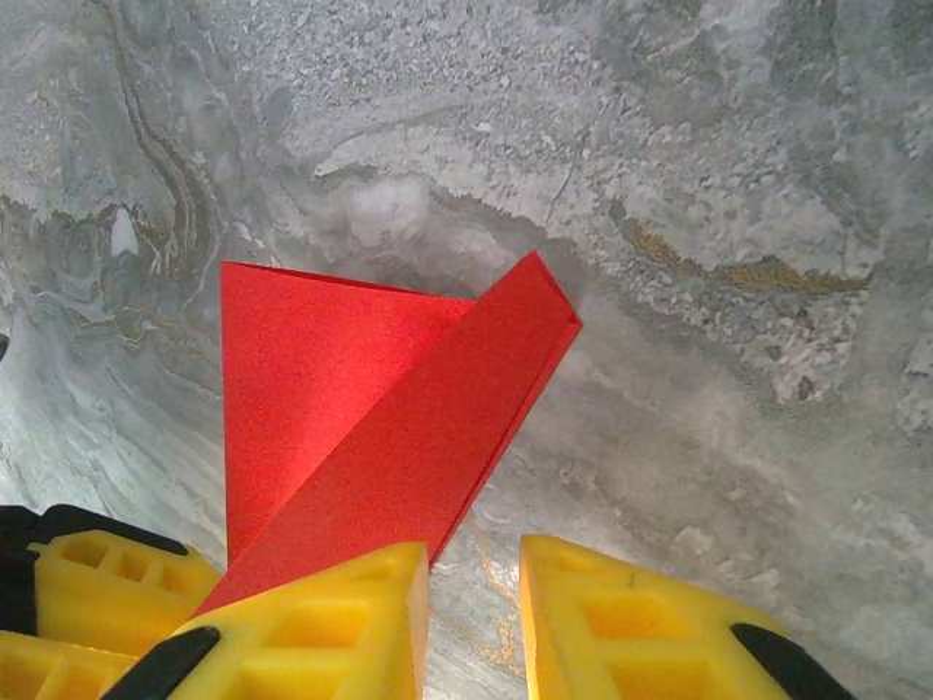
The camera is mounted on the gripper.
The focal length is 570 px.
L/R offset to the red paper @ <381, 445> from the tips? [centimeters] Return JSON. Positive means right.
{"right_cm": -1.7}
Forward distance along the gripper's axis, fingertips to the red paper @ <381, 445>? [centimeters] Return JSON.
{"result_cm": 1.8}
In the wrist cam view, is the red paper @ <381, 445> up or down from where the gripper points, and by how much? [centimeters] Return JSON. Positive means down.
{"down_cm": -1.1}
